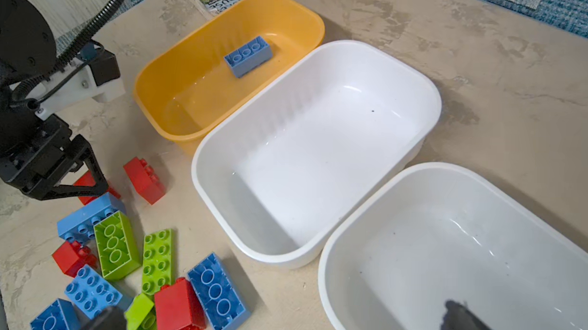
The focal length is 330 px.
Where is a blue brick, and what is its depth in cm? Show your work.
Pixel: (223, 304)
Endpoints: (198, 263), (236, 328)
Span in the image = √((236 - 198)² + (328 - 263)²) = 75 px
Real span ≈ 6.8 cm
Distance = focal length · real span / span in the image = 330 · 6.8 / 75 = 29.9 cm
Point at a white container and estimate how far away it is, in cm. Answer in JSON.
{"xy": [335, 126], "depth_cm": 40.0}
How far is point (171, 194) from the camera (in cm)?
39.9
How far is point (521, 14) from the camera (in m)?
0.47
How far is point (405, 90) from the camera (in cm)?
35.9
